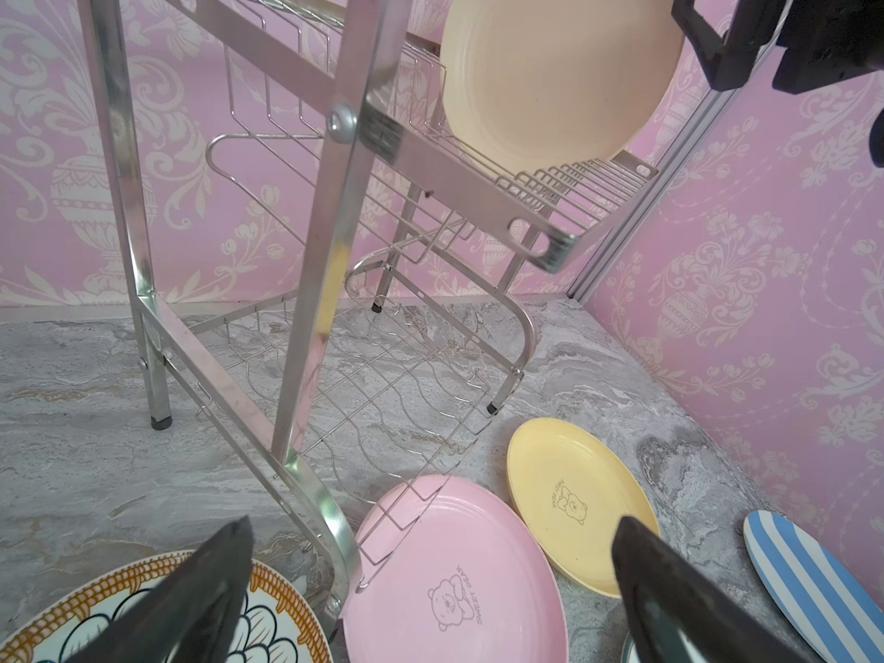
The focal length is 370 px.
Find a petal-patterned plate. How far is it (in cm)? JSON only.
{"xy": [279, 633], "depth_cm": 26.0}
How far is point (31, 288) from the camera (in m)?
0.392
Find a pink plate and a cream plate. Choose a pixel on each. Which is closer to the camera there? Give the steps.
Pink plate: pixel (463, 599), depth ≈ 33.8 cm
Cream plate: pixel (559, 72), depth ≈ 27.8 cm
Depths: 27.8 < 33.8
Closer to the camera: cream plate
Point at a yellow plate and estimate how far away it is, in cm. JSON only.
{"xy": [574, 489], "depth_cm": 47.7}
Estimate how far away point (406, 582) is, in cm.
33.1
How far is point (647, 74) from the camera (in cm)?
26.1
